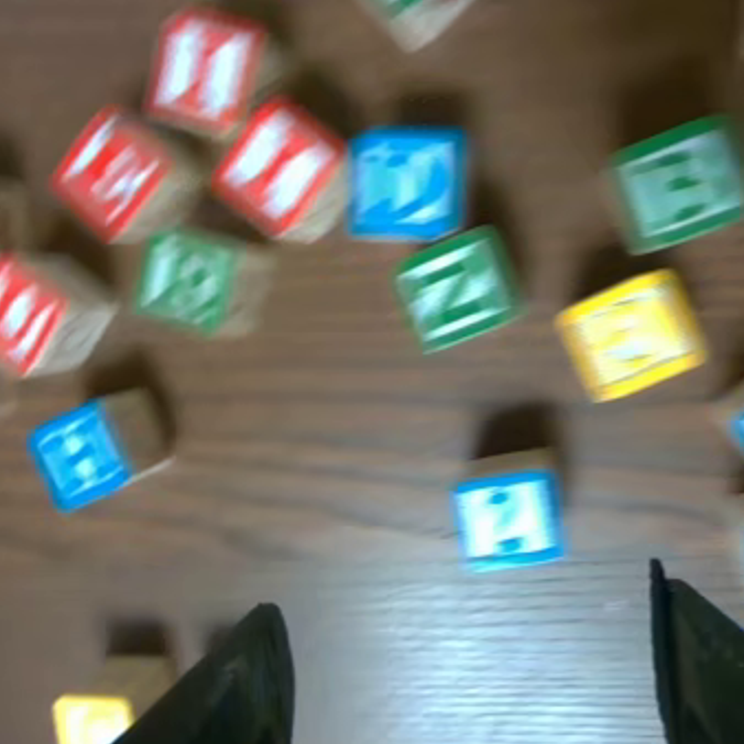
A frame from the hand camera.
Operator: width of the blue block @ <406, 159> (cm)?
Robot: Approximately 3.4 cm.
